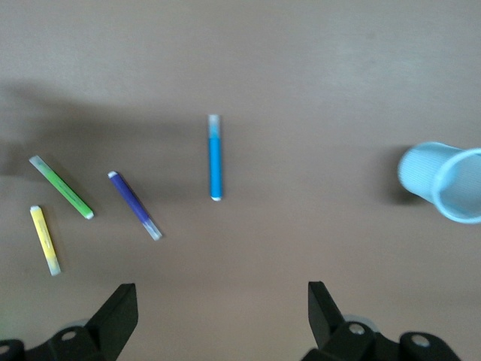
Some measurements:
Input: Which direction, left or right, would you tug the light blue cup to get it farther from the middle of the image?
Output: Right.
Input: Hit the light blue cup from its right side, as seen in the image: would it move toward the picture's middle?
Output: Yes.
